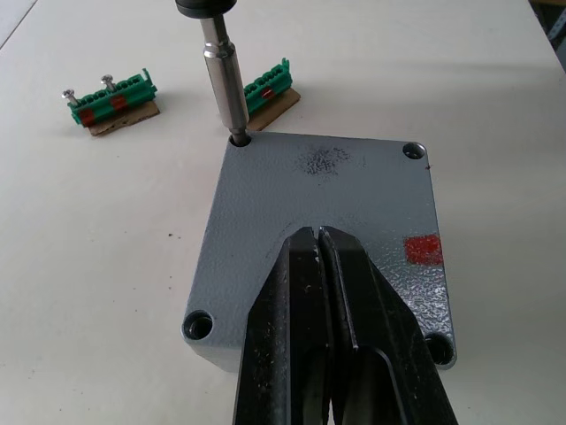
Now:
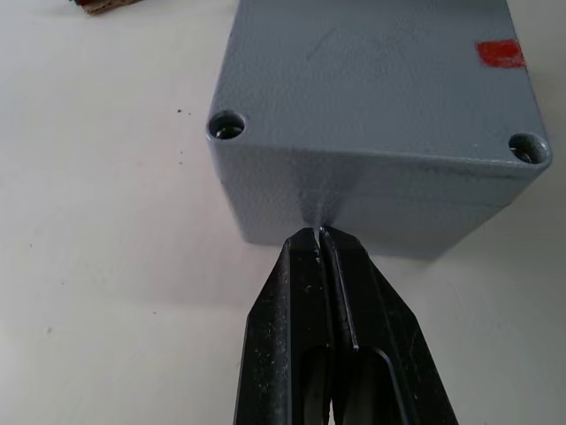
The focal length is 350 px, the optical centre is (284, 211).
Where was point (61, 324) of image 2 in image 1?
out of view
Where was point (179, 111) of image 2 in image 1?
[168, 235]
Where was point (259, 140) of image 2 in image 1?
[223, 341]
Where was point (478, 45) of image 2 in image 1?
[405, 241]
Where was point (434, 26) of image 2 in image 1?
[372, 220]
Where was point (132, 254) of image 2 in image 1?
[123, 379]
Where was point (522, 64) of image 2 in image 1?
[440, 260]
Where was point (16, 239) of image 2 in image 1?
[21, 362]
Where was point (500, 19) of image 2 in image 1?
[425, 212]
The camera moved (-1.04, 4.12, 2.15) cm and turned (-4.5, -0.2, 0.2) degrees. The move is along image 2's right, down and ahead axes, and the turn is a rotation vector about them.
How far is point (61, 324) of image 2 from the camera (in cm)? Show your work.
In image 1: out of view, so can't triangulate
Depth ≈ 11.2 cm
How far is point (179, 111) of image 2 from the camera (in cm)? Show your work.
In image 1: (168, 235)
Lens distortion: small
With the camera's turn undone = (168, 235) rotated by (4.5, 0.2, -0.2) degrees = (170, 208)
Disparity in y = 208 - 111 = 97 px
Pixels from centre = 208 - 211 = -3 px
Depth = (focal length * move down - pixels from centre * move ahead) / disparity = (350 * 4.12 - (-3) * 2.15) / 97 = (1442 - (-6.45)) / 97 = 1448.45 / 97 = 14.9 cm
